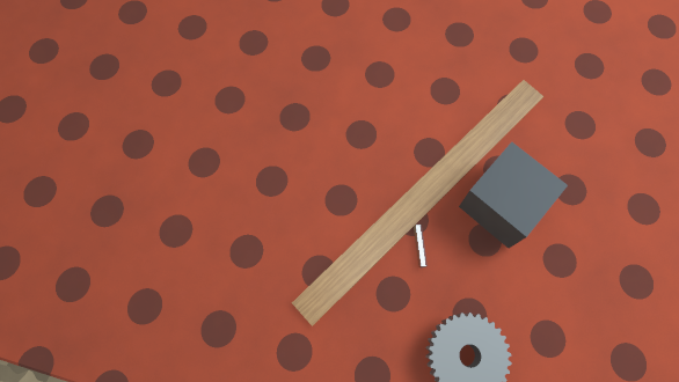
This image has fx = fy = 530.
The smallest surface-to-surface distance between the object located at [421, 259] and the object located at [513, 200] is 3.3 cm.
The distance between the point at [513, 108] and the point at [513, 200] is 10.2 cm.
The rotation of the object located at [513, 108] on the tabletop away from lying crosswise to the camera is 43°.
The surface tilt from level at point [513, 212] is 0°.
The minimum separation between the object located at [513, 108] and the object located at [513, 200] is 1.0 cm.
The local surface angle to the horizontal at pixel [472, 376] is 0°.
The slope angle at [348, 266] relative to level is 0°.
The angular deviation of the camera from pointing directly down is 15°.
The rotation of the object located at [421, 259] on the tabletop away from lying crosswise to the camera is 85°.
